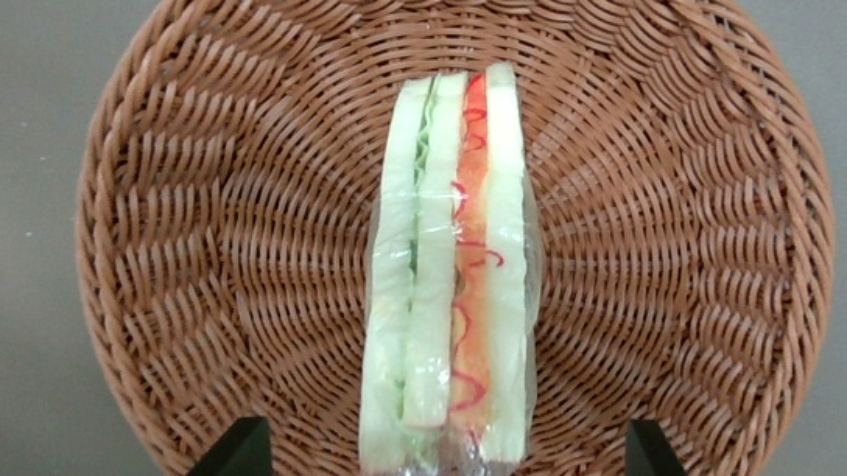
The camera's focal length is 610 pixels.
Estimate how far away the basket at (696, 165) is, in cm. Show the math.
Physical size ≈ 28.8 cm
Edges: (77, 237), (832, 237)
Size in the image = 832 - 77 = 755 px
Depth = focal length × physical size / size in the image = 610 × 28.8 / 755 = 23.3 cm
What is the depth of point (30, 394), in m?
0.309
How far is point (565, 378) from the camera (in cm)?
28.0
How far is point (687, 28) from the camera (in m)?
0.215
